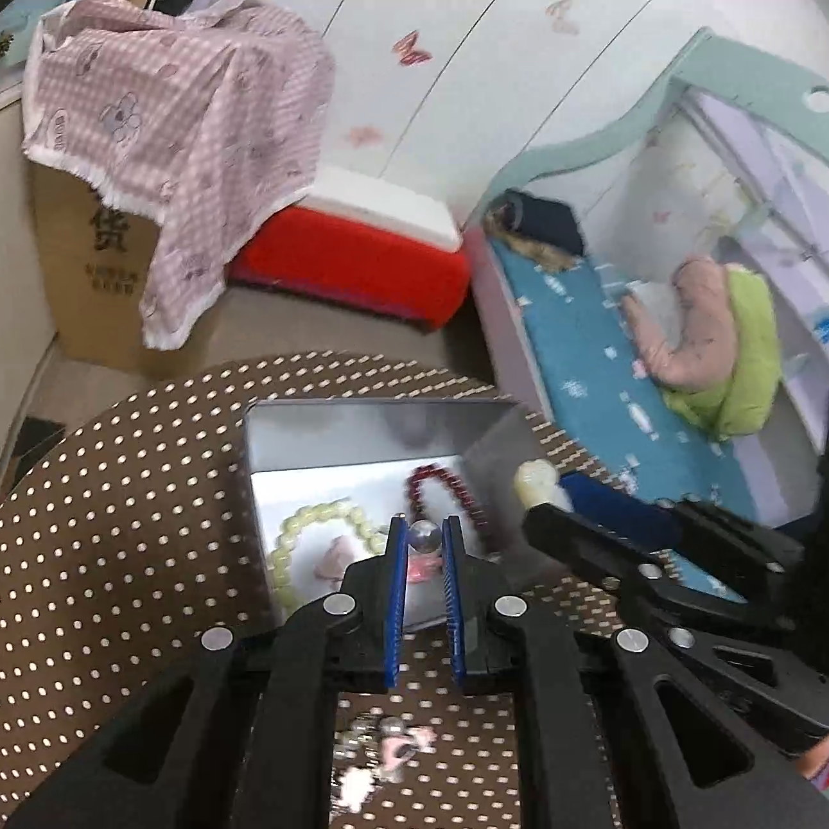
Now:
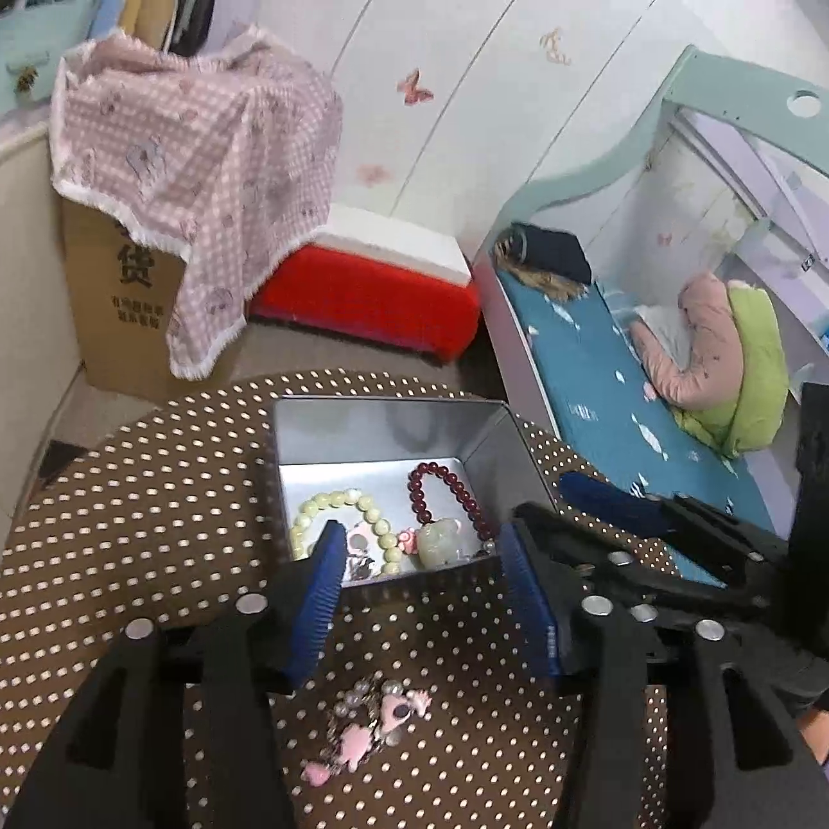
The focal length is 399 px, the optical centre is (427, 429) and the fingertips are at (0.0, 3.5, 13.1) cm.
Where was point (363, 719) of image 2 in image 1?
[362, 760]
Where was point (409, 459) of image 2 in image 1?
[406, 460]
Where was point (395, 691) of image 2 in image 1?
[396, 729]
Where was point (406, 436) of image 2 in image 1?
[403, 435]
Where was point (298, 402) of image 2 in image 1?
[282, 405]
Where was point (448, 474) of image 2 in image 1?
[450, 478]
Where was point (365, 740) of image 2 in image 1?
[366, 781]
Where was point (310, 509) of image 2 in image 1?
[293, 527]
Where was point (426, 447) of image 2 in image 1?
[425, 444]
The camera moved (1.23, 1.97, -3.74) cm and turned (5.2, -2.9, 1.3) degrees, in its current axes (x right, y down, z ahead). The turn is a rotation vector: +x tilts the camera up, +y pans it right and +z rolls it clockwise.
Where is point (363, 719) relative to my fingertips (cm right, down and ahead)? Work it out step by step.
Match in image 1: (362, 760)
Lens distortion: too large to triangulate
Depth: about 16.2 cm
Right of the camera: about -3.3 cm
Down from the camera: about 14.8 cm
From the fingertips = (right, down, depth) - fingertips = (-3.3, 14.8, 16.2) - (0.0, 3.5, 13.1) = (-3.3, 11.3, 3.1) cm
Is that point where the fingertips would close? no
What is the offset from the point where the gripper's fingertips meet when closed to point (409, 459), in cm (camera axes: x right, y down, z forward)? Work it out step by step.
Match in image 1: (406, 460)
Lens distortion: small
Without the rotation = (406, 460) rotated by (-5.2, 2.9, -1.3) degrees = (427, 497)
Parallax in y = 497 - 459 = 38 px
Pixels from centre = 497 - 429 = 68 px
Depth = (focal length * move down - pixels from centre * move ahead) / parallax = (399 * 1.97 - 68 * (-3.74)) / 38 = (786.03 - (-254.32)) / 38 = 1040.35 / 38 = 27.4 cm
Right of the camera = (x - centre x) * depth / focal length = (409 - 427) * 27.4 / 399 = -1.2 cm
Down from the camera = (y - centre y) * depth / focal length = (459 - 429) * 27.4 / 399 = 2.1 cm
From the fingertips = (right, down, depth) - fingertips = (-1.2, 2.1, 27.4) - (0.0, 3.5, 13.1) = (-1.2, -1.4, 14.3) cm
Is that point where the fingertips would close? no
